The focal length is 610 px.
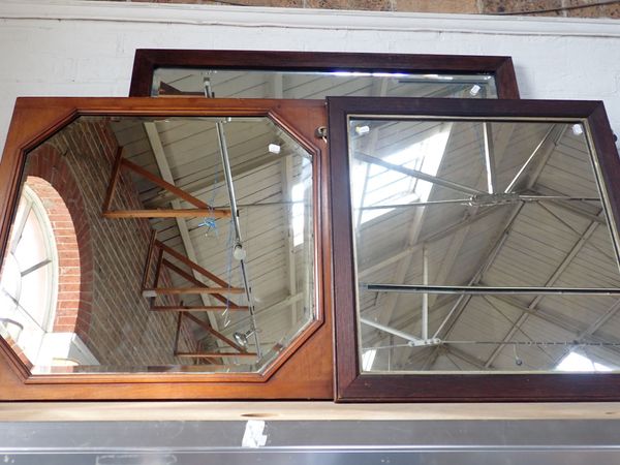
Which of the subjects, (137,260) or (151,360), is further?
(137,260)

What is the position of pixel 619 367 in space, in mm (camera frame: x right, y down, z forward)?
(734, 320, 1458)

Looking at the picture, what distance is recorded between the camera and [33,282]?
171 centimetres

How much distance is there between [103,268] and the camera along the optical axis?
6.96ft

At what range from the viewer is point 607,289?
64.4 inches

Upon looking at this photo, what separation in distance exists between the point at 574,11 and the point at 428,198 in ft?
2.96

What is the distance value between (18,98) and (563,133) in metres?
1.52

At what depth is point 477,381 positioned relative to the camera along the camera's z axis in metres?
1.35

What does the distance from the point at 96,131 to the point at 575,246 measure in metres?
1.39

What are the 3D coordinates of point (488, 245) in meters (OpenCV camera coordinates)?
(0.52, 0.04, 1.79)

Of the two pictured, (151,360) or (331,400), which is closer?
(331,400)

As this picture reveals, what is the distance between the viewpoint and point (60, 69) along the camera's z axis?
1.87 metres

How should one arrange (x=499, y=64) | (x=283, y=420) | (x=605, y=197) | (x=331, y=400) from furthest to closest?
(x=499, y=64)
(x=605, y=197)
(x=331, y=400)
(x=283, y=420)

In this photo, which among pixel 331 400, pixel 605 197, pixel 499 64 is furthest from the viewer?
pixel 499 64

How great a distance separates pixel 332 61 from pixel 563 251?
35.3 inches

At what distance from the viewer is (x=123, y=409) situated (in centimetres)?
117

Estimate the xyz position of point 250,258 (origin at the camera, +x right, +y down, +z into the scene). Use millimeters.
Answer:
(-208, 92, 2146)

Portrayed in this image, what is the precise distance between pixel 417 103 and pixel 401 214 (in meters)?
0.33

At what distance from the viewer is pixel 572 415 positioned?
1057 mm

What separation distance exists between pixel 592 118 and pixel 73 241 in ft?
5.31

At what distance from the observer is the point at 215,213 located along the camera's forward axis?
6.98 ft

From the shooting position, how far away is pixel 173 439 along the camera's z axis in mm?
979

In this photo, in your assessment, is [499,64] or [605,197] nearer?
[605,197]
